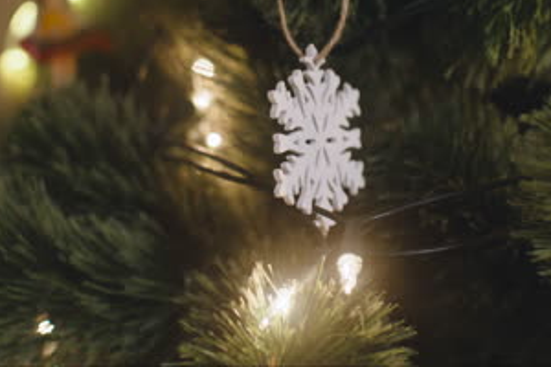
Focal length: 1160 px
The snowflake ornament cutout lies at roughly 22.1in from the camera.
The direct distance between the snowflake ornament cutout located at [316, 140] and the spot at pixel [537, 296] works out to 5.9in.
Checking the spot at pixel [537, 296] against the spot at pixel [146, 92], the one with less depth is the spot at pixel [537, 296].
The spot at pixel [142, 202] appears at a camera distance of 25.4in.
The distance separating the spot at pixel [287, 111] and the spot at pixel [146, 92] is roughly 10.5in.
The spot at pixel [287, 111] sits 21.5in from the camera.
